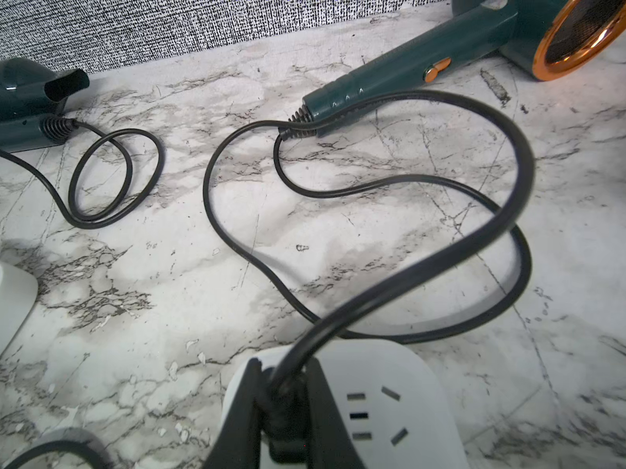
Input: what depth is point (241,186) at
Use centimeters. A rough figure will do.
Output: around 21 cm
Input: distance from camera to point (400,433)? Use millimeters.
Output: around 120 mm
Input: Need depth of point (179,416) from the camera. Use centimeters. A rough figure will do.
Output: around 14 cm
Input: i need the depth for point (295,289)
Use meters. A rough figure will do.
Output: around 0.17 m
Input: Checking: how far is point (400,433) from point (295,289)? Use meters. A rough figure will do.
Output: around 0.08 m
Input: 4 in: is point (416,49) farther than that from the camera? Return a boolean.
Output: true
